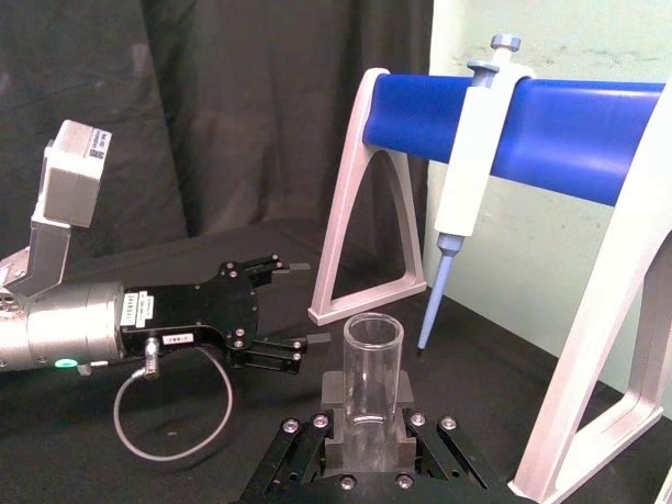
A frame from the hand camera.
- How far does pixel <226, 145> lie from the point of view of this shot (millimeters)? Digits only.
= 717
- For this image, is the camera closer to pixel <200, 216> or not, when compared with pixel <137, 422>? (yes/no)
= no
- Estimate the real-world distance between pixel <137, 422> and pixel <200, 216>. Answer in millimeters. Digits only.
= 427
